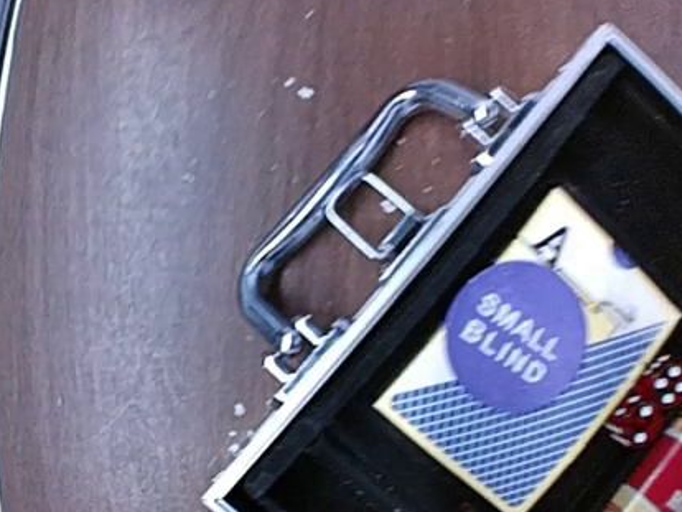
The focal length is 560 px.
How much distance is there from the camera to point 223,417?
0.621 ft

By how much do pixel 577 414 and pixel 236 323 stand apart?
0.119 m

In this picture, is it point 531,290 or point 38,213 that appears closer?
point 531,290

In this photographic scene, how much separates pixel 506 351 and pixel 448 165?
0.070 m

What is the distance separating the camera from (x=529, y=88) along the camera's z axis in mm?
196

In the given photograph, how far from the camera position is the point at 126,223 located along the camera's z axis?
0.192m

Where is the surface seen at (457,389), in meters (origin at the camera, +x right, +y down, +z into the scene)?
(0.036, 0.041, 0.165)

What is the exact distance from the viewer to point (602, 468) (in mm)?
183

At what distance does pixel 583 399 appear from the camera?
0.165m

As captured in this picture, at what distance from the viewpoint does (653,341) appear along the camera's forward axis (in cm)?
16.7

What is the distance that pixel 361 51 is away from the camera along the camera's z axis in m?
0.196

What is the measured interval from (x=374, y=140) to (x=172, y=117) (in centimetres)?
7.4

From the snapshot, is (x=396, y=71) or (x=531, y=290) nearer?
(x=531, y=290)

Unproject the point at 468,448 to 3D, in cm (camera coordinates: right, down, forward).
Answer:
(4.0, 6.0, 16.5)

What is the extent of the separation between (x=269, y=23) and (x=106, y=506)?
0.637 ft

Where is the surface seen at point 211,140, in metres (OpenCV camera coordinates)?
(-0.046, -0.041, 0.194)

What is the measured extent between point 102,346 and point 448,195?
136 millimetres

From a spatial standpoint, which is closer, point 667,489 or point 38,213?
point 667,489

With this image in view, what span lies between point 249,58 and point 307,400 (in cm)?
12.3

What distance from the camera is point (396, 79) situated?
0.642ft

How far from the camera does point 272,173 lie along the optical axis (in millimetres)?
194
